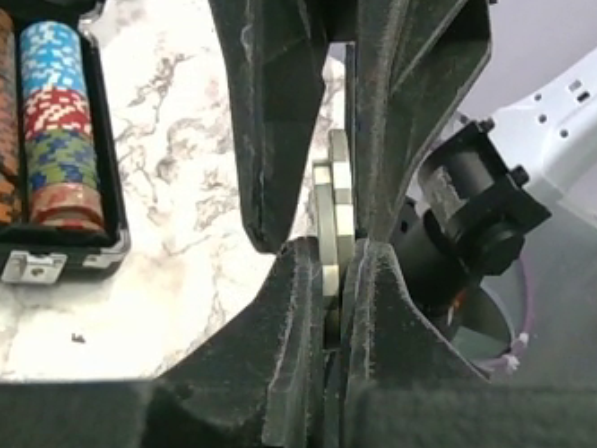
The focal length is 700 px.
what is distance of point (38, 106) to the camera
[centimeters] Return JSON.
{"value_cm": 45.0}
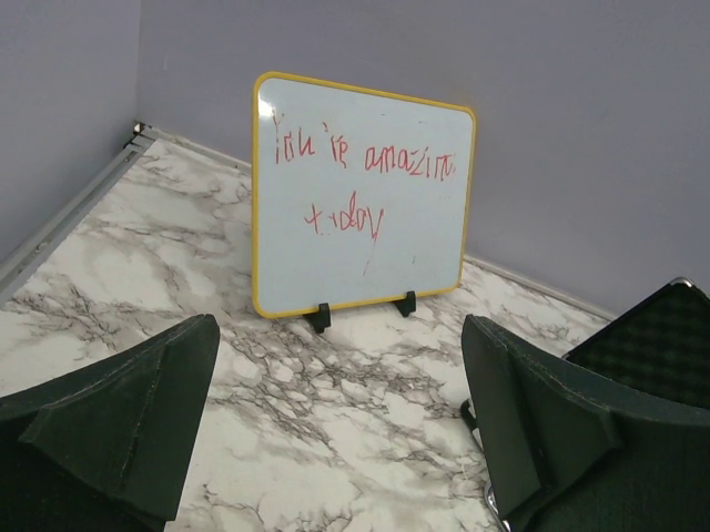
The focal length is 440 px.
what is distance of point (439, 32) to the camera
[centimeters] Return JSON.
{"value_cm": 58.4}
